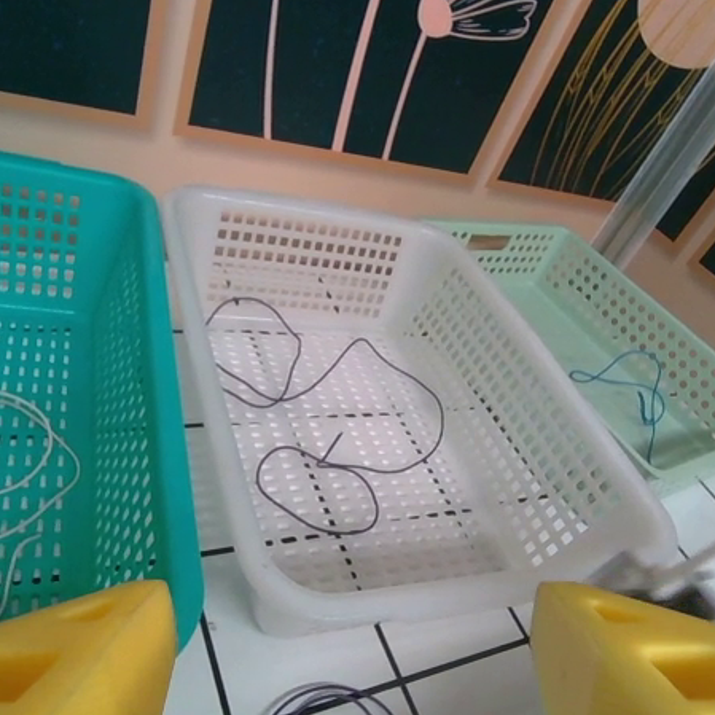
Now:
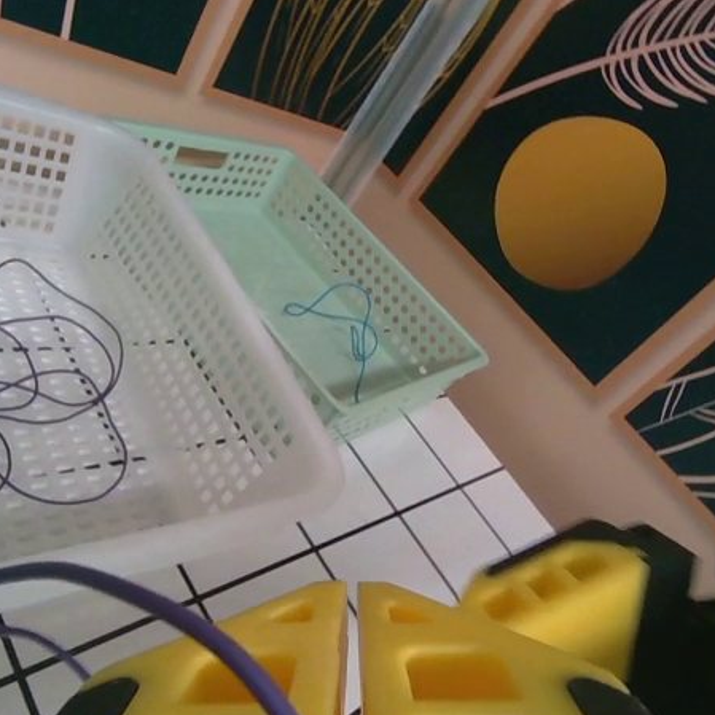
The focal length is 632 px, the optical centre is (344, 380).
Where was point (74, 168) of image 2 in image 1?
[399, 264]
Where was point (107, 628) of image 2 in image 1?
[459, 654]
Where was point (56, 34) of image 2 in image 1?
[379, 157]
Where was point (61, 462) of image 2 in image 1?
[409, 510]
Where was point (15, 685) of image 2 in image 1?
[399, 689]
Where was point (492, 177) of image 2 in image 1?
out of view
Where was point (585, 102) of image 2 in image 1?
out of view
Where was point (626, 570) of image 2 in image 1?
out of view
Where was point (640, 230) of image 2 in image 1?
out of view
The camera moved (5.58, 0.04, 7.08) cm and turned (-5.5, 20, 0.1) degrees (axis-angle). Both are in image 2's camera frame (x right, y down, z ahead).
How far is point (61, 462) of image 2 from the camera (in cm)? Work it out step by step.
Same point in image 1: (409, 510)
Lens distortion: small
Without the rotation = (409, 510) rotated by (5.5, -20, -0.1) degrees = (186, 450)
Shift in x = 186 - 61 = 125 px
Pixels from centre = 186 - 344 = -158 px
Depth = (focal length × move right - pixels from centre × move ahead) / shift = (632 × 5.58 - (-158) × 7.08) / 125 = (3526.56 - (-1118.64)) / 125 = 4645.2 / 125 = 37.2 cm
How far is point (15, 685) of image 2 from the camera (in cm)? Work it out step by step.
Same point in image 1: (399, 689)
Lens distortion: small
Without the rotation = (399, 689) rotated by (5.5, -20, -0.1) degrees = (177, 625)
Shift in x = 177 - 15 = 162 px
Pixels from centre = 177 - 344 = -167 px
Depth = (focal length × move right - pixels from centre × move ahead) / shift = (632 × 5.58 - (-167) × 7.08) / 162 = (3526.56 - (-1182.36)) / 162 = 4708.92 / 162 = 29.1 cm
